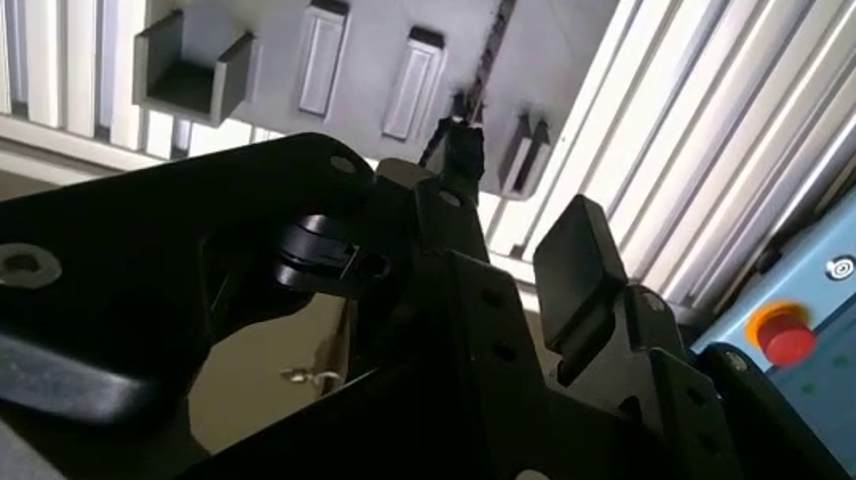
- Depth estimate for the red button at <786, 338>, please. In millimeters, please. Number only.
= 348
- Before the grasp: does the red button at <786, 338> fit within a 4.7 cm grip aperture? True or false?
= true
